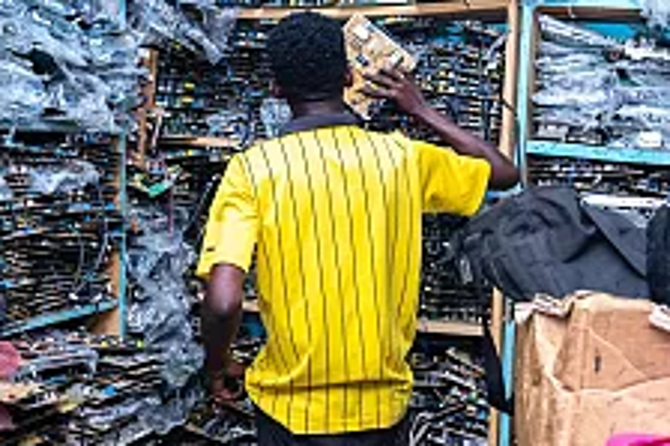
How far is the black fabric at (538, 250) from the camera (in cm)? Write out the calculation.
Opposite edges: (451, 245), (646, 240)
Real size ~ 36.6 cm
Size in the image = sqrt((646 - 451)**2 + (245 - 240)**2) = 195 px
Focal length ~ 940 px
Distance from the camera = focal length * real size / size in the image = 940 * 36.6 / 195 = 176.4 cm
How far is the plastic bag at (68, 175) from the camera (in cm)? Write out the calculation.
Opposite edges: (28, 184), (99, 172)
Real size ~ 22.0 cm
Size in the image = sqrt((99 - 28)**2 + (184 - 172)**2) = 72 px
Distance from the camera = focal length * real size / size in the image = 940 * 22.0 / 72 = 287.2 cm
